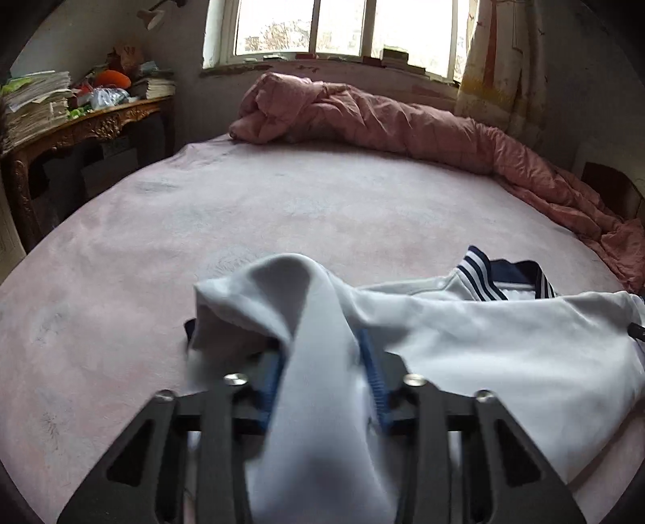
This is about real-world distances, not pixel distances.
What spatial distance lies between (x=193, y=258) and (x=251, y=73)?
1.09m

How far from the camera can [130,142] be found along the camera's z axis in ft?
3.02

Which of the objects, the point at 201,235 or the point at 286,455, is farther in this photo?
the point at 201,235

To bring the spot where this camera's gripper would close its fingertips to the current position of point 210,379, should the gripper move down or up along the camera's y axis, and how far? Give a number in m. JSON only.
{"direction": "down", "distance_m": 0.028}

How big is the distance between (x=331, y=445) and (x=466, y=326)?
126 mm

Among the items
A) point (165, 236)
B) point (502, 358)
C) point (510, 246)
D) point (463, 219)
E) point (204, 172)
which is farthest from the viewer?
point (204, 172)

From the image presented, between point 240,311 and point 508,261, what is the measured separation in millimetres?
332

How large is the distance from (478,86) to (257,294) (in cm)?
121.2

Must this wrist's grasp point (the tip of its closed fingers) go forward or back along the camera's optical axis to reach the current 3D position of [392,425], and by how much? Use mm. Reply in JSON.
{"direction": "back", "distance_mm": 69}

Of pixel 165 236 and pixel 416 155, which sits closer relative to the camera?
pixel 165 236

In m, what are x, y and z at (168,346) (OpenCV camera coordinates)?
(-0.108, 0.054, 0.146)

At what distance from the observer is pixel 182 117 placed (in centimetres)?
93.8

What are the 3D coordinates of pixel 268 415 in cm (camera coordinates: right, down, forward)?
(-1.7, 4.8, 7.0)

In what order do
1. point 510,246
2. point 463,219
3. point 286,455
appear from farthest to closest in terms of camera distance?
point 463,219
point 510,246
point 286,455

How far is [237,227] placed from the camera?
28.0 centimetres

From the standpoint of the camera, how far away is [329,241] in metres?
0.28

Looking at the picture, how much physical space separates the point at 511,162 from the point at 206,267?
967mm

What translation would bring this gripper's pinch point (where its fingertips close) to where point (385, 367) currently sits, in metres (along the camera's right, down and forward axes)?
(0.024, 0.001, -0.047)

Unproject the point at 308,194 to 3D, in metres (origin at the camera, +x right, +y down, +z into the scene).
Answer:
(-0.020, -0.119, 0.377)

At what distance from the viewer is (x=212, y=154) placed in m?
0.55

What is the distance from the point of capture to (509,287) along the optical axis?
0.775 feet

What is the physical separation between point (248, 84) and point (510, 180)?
1.16 metres

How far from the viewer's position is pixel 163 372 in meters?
0.13

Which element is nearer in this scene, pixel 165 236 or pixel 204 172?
pixel 165 236

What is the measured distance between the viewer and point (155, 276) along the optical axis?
198mm

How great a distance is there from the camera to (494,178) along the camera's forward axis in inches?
28.90

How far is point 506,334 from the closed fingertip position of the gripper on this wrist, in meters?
0.14
